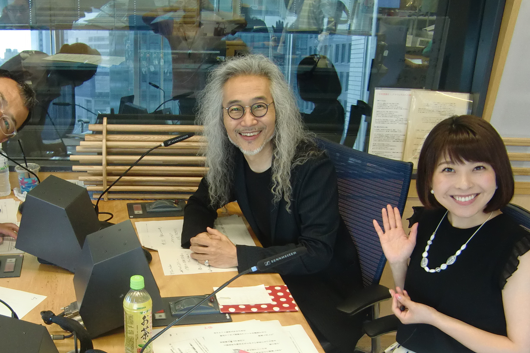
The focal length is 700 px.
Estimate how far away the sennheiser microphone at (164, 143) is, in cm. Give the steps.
Opposite edges: (95, 211), (191, 132)
Actual span parallel to the image plane ≈ 41.8 cm
Apparent span = √((191 − 95)² + (211 − 132)²) = 124 px
Distance from the camera = focal length × actual span ÷ apparent span = 700 × 41.8 ÷ 124 = 236.0 cm
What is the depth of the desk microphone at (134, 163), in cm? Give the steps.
Opposite edges: (96, 212), (192, 132)
Actual span parallel to the image plane ≈ 42.0 cm
Apparent span = √((192 − 96)² + (212 − 132)²) = 125 px
Distance from the camera = focal length × actual span ÷ apparent span = 700 × 42.0 ÷ 125 = 235.2 cm
